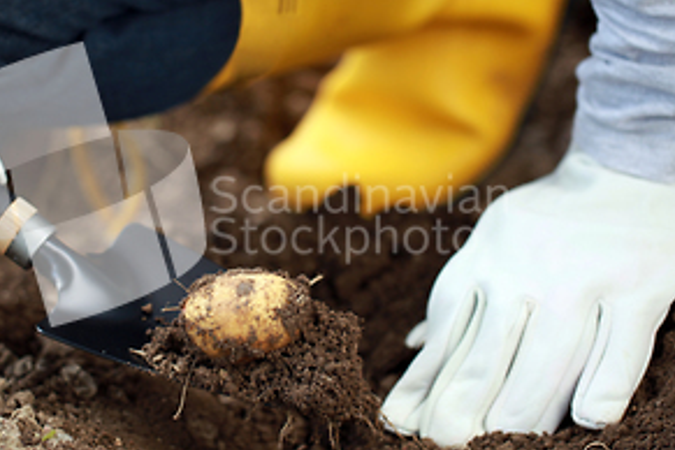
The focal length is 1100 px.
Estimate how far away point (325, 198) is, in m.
0.70
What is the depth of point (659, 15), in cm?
48.5
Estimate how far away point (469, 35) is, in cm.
71.8
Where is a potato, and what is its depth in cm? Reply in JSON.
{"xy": [244, 314], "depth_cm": 45.5}
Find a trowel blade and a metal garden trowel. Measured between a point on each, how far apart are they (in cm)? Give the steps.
Trowel blade: at (128, 314), depth ≈ 50.5 cm
Metal garden trowel: at (84, 279), depth ≈ 50.6 cm
Difference across the image ≈ 2.6 cm
Depth difference = 50.6 − 50.5 = 0.1 cm
Distance = √(difference across the image² + depth difference²) = √(2.6² + 0.1²) = 2.6 cm
